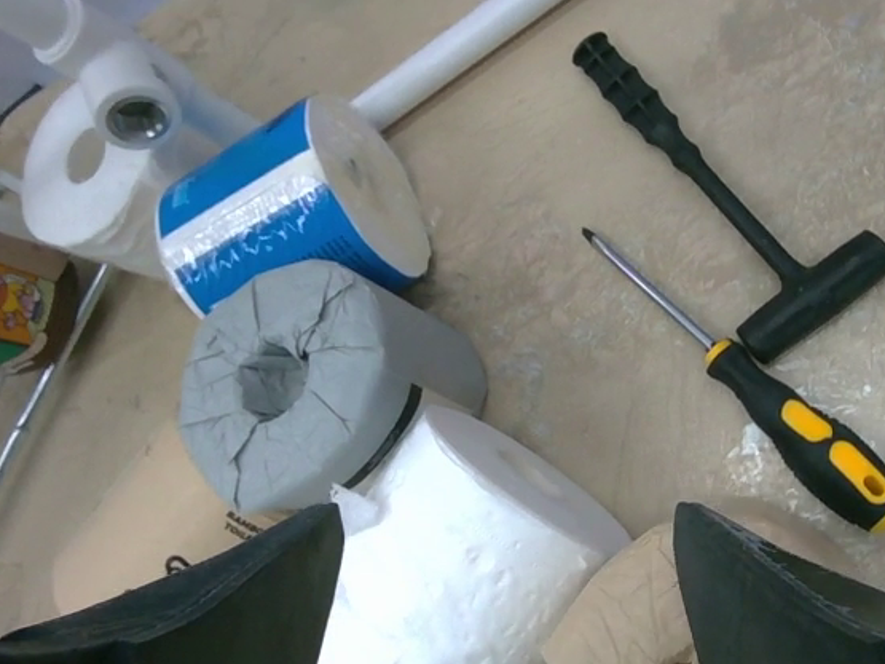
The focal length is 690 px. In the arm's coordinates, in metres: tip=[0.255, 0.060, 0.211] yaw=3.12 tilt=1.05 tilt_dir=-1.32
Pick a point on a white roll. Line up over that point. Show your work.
White roll: pixel (300, 195)
Spot straight below the gripper: (686, 514)
Offset right in the image ≈ -0.148 m
Offset up in the image ≈ 0.145 m
Image right, in the arm's axes = (cos(yaw), sin(yaw)) = (cos(3.12), sin(3.12)) = (-1.000, 0.022)
Image up, in the arm's axes = (-sin(yaw), cos(yaw)) = (-0.022, -1.000)
Move = offset right × image right + offset up × image up = -0.148 × (-1.000, 0.022) + 0.145 × (-0.022, -1.000) = (0.145, -0.148) m
Target = tip + move = (0.255, 0.060) + (0.145, -0.148) = (0.400, -0.088) m
Distance to move = √(0.145² + (-0.148)²) = 0.207 m
Lined up already (within 0.02 m)? 0.207 ≥ 0.02, so no
